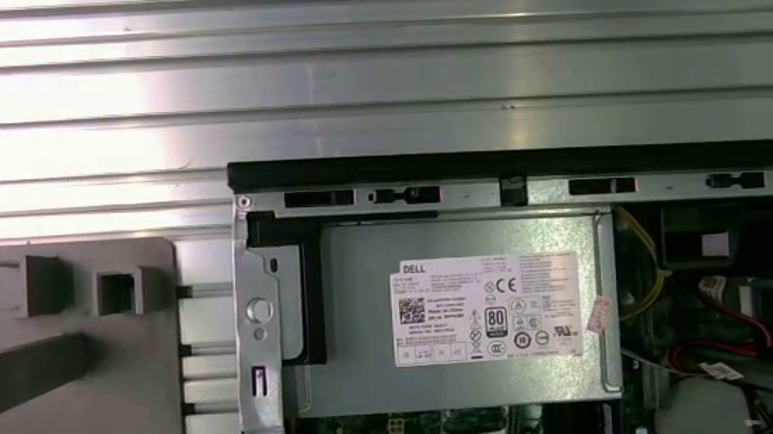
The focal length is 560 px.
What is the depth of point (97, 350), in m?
0.371
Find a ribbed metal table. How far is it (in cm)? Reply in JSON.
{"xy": [298, 37], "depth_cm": 38.7}
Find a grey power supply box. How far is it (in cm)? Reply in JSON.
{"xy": [458, 332], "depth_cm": 22.3}
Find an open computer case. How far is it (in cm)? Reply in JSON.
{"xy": [437, 171], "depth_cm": 21.3}
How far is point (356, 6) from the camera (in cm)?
38.9
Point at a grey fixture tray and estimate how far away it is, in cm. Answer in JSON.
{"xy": [46, 290], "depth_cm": 35.4}
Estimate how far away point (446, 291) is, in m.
0.223
